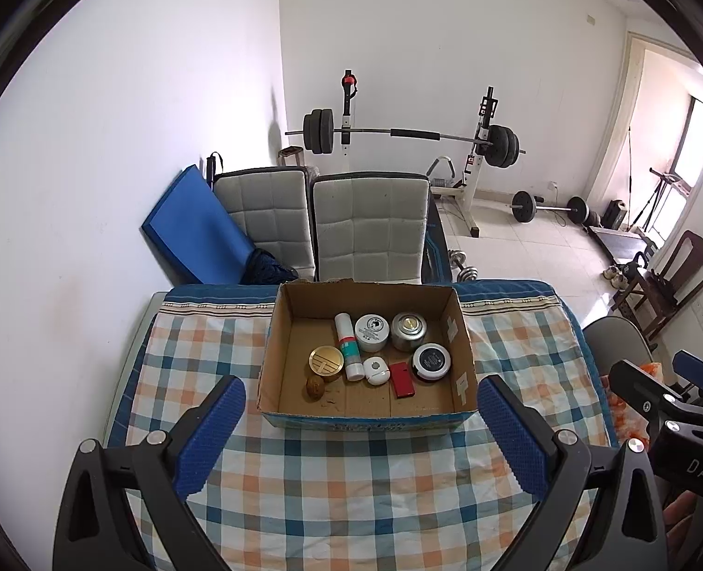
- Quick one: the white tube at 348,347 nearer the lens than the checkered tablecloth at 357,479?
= no
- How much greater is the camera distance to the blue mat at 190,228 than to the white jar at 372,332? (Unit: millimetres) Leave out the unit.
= 232
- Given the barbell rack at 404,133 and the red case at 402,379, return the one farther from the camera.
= barbell rack
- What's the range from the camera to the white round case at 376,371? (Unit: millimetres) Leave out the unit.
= 503
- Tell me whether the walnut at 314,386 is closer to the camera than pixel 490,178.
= yes
